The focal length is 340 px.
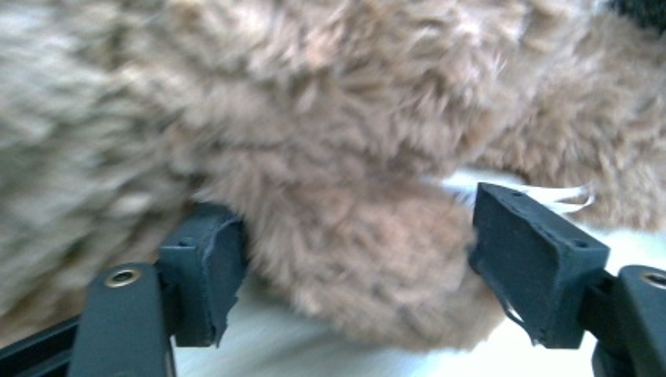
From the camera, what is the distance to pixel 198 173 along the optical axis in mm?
81

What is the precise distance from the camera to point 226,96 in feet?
0.24

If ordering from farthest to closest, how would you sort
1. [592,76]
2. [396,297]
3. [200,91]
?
[592,76], [396,297], [200,91]

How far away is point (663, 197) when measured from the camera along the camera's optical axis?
0.14m

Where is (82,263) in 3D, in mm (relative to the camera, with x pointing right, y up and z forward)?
(-57, -17, 76)

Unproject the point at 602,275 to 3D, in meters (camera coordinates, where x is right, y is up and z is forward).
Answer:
(0.053, -0.017, 0.066)

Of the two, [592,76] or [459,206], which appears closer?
[459,206]

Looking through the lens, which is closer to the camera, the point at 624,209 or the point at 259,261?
the point at 259,261

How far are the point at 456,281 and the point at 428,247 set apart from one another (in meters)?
0.01

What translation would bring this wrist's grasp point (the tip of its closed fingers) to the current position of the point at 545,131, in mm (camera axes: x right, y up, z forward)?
(68, 29, 11)

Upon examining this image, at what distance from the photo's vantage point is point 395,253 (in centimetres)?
9.3

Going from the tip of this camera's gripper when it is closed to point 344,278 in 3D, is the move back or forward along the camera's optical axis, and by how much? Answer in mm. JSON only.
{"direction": "back", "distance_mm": 23}

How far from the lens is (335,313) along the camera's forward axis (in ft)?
0.30

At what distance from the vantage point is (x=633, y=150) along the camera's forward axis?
0.440 ft

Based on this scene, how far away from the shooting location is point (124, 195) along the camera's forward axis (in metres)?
0.08

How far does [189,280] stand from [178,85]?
4.0 cm

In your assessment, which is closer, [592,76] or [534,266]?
[534,266]

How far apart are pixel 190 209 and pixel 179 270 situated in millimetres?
21

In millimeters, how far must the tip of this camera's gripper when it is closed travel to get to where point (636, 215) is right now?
119

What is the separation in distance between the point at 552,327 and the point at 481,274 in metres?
0.03

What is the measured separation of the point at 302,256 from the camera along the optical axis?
3.48 inches

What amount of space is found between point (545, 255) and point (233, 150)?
2.84 inches

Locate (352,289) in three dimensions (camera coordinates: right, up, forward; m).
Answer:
(0.005, -0.027, 0.091)

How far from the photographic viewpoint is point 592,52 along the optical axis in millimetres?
131

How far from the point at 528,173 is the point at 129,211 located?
0.13 meters

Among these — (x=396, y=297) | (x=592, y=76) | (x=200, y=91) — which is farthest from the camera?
(x=592, y=76)

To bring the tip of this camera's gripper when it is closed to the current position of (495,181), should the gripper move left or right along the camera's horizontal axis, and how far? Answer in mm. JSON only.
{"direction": "right", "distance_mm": 47}
